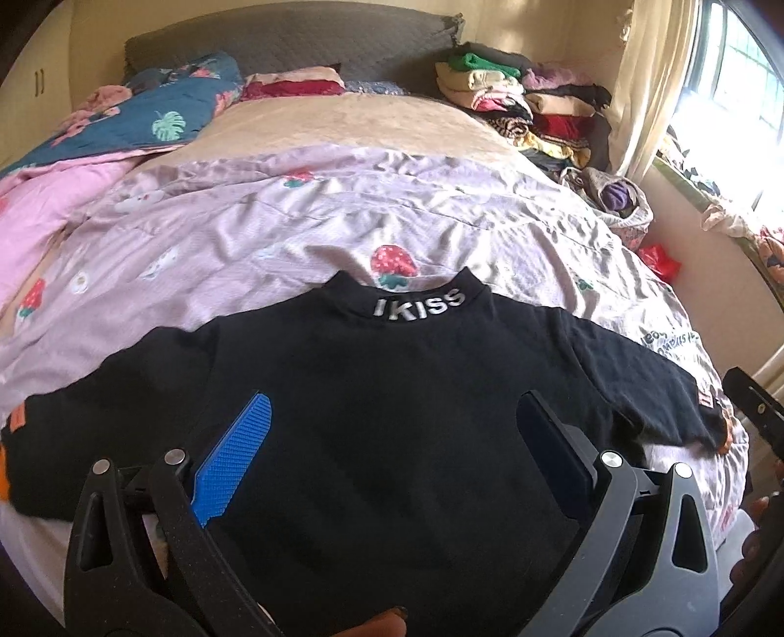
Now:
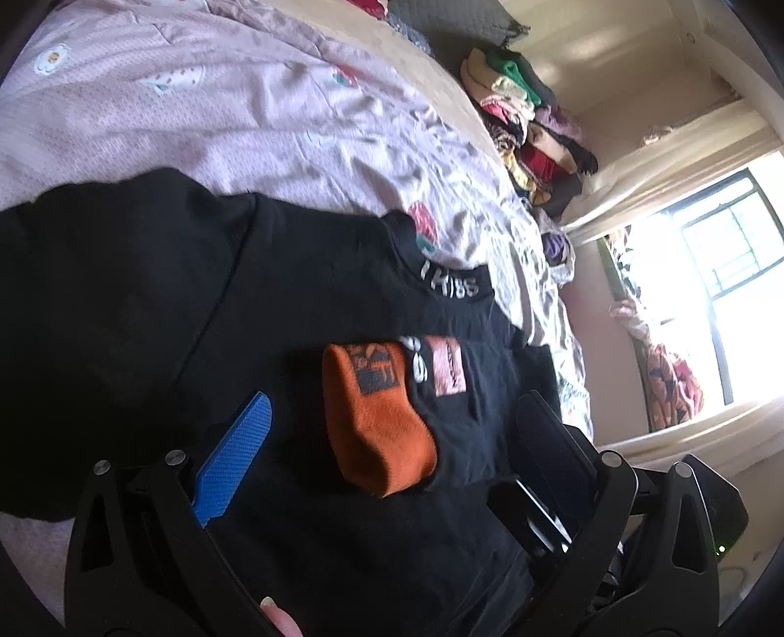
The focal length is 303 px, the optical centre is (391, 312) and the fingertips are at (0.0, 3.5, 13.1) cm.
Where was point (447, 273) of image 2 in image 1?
[408, 299]
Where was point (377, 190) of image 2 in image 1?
[333, 260]
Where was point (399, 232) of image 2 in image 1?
[343, 289]
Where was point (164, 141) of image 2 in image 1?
[163, 308]
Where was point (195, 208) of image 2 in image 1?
[180, 343]
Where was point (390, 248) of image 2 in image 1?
[334, 307]
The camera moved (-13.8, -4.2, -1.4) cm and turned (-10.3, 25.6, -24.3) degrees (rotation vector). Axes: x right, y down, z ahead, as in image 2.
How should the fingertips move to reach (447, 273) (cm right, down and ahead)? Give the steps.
Match in image 1: (408, 299)
Lens distortion: small
Corrected for the turn = (408, 299) rotated by (10.3, -25.6, 24.3) degrees = (286, 220)
Disparity in x = 286 - 447 = -161 px
Pixels from centre = 286 - 391 = -105 px
Depth = (focal length * move right - pixels from centre * move ahead) / disparity = (303 * (-13.8) - (-105) * (-1.4)) / (-161) = (-4181.4 - 147) / (-161) = -4328.4 / (-161) = 26.9 cm
Right of the camera ≈ 5.1 cm
Down from the camera ≈ -3.6 cm
From the fingertips = (right, down, depth) - fingertips = (5.1, -3.6, 26.9) - (0.0, 3.5, 13.1) = (5.1, -7.1, 13.8) cm
Between the fingers? no
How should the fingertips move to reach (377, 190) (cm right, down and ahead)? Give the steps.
Match in image 1: (333, 260)
Lens distortion: small
Corrected for the turn = (333, 260) rotated by (10.3, -25.6, 24.3) degrees = (213, 127)
Disparity in x = 213 - 377 = -164 px
Pixels from centre = 213 - 391 = -178 px
Depth = (focal length * move right - pixels from centre * move ahead) / disparity = (303 * (-13.8) - (-178) * (-1.4)) / (-164) = (-4181.4 - 249.2) / (-164) = -4430.6 / (-164) = 27.0 cm
Right of the camera ≈ -1.3 cm
Down from the camera ≈ -11.6 cm
From the fingertips = (right, down, depth) - fingertips = (-1.3, -11.6, 27.0) - (0.0, 3.5, 13.1) = (-1.3, -15.1, 13.9) cm
Between the fingers? no
